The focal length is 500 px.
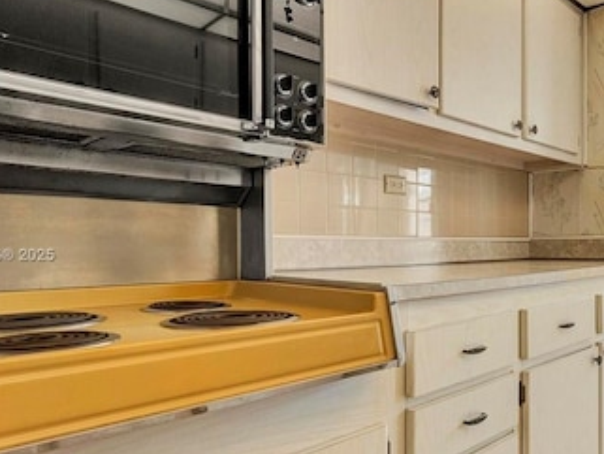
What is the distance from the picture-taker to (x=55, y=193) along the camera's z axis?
3.76ft

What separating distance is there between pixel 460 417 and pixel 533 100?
143cm

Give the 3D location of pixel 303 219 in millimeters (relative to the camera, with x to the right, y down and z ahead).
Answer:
(22, -22, 1701)

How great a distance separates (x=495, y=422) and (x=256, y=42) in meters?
1.11

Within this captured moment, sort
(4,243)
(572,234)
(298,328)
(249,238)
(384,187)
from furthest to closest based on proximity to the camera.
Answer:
(572,234)
(384,187)
(249,238)
(4,243)
(298,328)

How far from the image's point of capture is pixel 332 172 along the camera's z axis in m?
1.78

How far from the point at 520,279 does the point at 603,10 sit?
1.75m

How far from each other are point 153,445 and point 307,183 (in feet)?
3.56

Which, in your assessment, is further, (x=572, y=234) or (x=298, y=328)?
(x=572, y=234)

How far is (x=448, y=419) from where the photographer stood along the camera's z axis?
1.17 m

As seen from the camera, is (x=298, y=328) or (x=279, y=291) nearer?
(x=298, y=328)

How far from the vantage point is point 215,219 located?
1.32m

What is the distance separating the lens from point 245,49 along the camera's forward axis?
1.10 metres

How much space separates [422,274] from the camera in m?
1.51

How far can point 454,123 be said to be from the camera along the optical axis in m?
1.73

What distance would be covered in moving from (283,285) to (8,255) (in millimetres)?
508

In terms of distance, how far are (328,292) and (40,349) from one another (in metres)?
0.49

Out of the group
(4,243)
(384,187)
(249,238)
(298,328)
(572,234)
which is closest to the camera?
(298,328)

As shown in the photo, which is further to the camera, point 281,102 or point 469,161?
point 469,161

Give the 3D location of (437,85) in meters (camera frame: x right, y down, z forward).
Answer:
(0.45, -0.46, 1.63)

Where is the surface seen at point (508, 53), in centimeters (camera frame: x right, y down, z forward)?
(82, -69, 191)

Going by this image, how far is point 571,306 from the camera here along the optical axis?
1.53 metres

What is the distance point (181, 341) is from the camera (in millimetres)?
693
